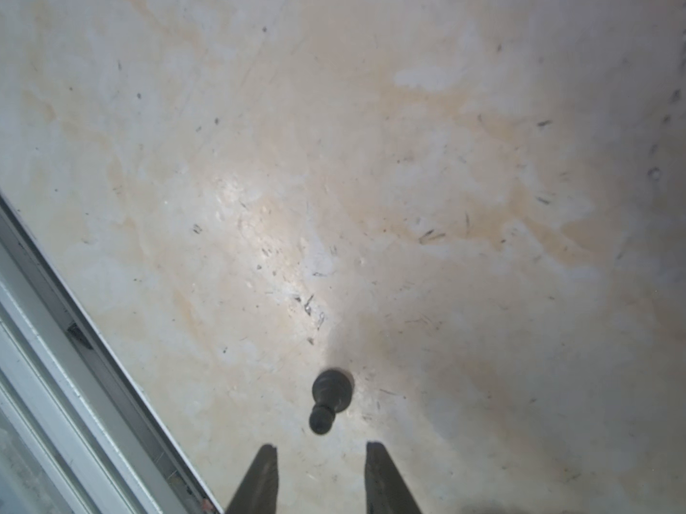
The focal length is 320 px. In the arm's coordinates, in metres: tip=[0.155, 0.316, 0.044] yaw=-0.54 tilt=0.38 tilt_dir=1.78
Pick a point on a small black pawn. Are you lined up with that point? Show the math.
Small black pawn: at (333, 389)
Where the gripper would land: (337, 411)
Gap right in the image ≈ -0.004 m
Gap up in the image ≈ 0.003 m
Image right, in the arm's axes = (cos(yaw), sin(yaw)) = (cos(-0.54), sin(-0.54)) = (0.858, -0.514)
Image up, in the arm's axes = (-sin(yaw), cos(yaw)) = (0.514, 0.858)
Move = gap right × image right + gap up × image up = -0.004 × (0.858, -0.514) + 0.003 × (0.514, 0.858) = (-0.002, 0.005) m
Goal = tip + move = (0.155, 0.316) + (-0.002, 0.005) = (0.153, 0.321) m
Length of the move = √((-0.002)² + 0.005²) = 0.005 m
Lined up (within 0.02 m)? 0.005 < 0.02, so yes
